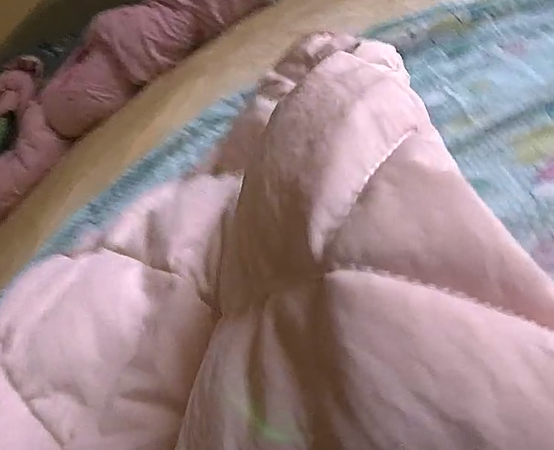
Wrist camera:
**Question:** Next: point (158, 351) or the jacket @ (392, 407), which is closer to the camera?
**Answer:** the jacket @ (392, 407)

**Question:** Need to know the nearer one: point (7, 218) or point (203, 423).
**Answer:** point (203, 423)

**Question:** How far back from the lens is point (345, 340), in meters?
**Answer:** roughly 0.059 metres

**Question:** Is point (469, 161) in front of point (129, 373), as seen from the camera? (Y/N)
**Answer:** N

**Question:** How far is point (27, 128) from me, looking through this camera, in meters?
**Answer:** roughly 1.376 metres

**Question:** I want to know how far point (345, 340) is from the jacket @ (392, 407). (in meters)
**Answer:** roughly 0.012 metres

